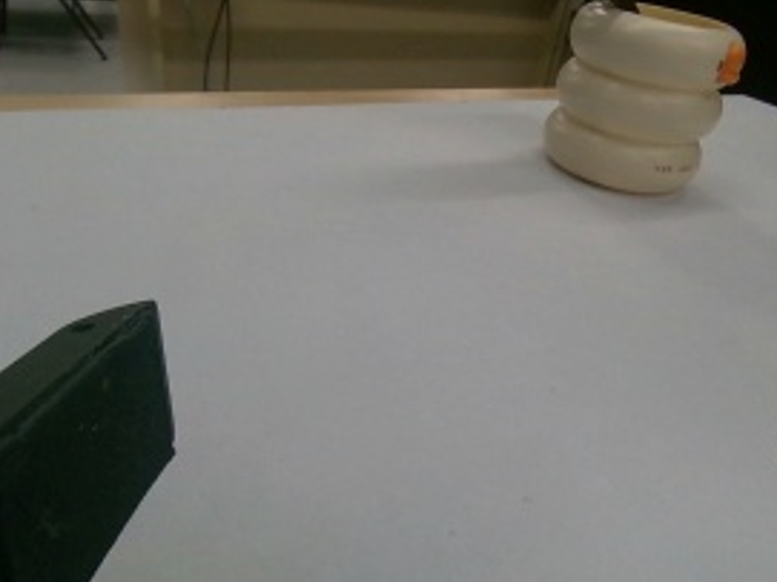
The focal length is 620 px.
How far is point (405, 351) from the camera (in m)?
0.231
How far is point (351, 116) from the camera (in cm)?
45.0
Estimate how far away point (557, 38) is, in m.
1.934
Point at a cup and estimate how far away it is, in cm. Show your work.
Location: (649, 73)
Opposite edges: (561, 77), (719, 118)
Size in pixels = √((719 - 561)² + (118 - 77)²) = 163 px
Real size ≈ 9.8 cm
Depth = focal length × real size / size in pixels = 620 × 9.8 / 163 = 37.3 cm
